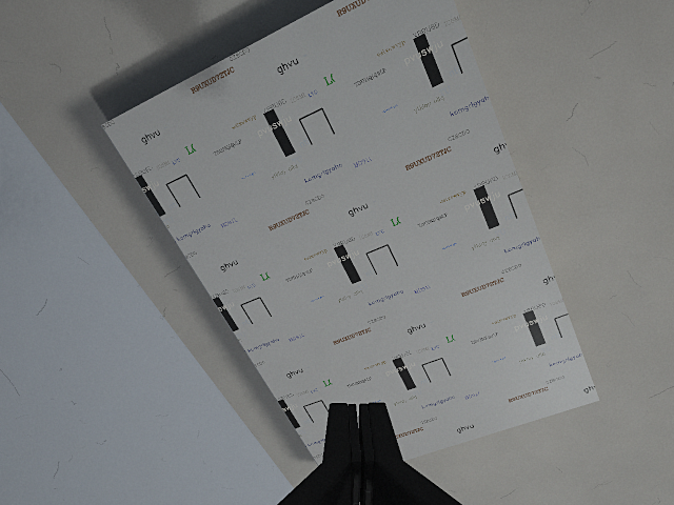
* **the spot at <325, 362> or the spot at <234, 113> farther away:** the spot at <325, 362>
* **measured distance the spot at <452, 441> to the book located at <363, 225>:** 12.5 centimetres
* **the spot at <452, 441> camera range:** 27.4 centimetres
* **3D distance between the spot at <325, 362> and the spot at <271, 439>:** 7.3 centimetres
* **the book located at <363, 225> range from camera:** 23.0 centimetres
